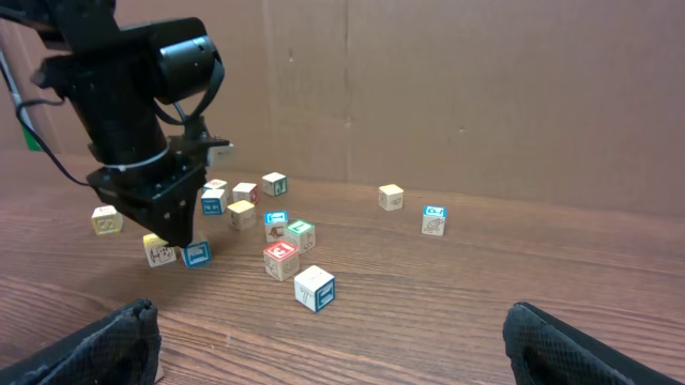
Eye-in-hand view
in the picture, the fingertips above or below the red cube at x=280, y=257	Below
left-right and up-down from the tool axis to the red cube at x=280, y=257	Left by 67 mm, down by 159 mm
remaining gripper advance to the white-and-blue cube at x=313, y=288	200 mm
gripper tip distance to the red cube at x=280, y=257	306 mm
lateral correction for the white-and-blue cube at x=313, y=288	Left
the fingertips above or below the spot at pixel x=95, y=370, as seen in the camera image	Above
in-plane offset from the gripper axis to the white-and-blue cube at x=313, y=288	Left by 27 mm, down by 159 mm
